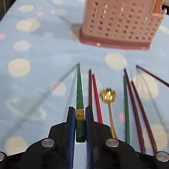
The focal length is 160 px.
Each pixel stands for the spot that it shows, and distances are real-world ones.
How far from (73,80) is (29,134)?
0.128m

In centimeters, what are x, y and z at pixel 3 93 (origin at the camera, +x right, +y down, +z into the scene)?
(-14.2, 1.8, 26.4)

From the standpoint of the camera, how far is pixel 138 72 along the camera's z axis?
344mm

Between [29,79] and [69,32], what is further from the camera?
[69,32]

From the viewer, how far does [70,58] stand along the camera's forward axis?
13.28 inches

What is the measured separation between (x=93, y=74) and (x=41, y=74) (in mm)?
102

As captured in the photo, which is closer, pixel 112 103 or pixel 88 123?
pixel 88 123

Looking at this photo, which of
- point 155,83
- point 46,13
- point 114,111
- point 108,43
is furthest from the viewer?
point 46,13

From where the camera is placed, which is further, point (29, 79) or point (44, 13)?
point (44, 13)

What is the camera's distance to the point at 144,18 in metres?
0.321

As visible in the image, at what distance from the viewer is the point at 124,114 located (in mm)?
281

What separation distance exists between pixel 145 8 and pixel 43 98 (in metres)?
0.267

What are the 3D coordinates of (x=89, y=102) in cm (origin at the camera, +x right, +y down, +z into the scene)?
(0.8, 3.1, 28.4)

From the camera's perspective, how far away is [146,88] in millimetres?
321

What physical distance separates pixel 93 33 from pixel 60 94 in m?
0.161

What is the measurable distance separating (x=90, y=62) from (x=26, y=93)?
5.71 inches

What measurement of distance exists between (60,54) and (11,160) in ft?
0.945

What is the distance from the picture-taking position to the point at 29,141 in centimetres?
22.7

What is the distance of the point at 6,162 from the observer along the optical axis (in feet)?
0.217

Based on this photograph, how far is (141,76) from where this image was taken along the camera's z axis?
339 millimetres

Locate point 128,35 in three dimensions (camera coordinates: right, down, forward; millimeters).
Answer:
(102, -110, 356)

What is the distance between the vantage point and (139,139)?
25.5 centimetres

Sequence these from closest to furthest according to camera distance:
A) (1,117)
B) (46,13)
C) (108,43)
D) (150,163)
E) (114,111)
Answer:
(150,163), (1,117), (114,111), (108,43), (46,13)
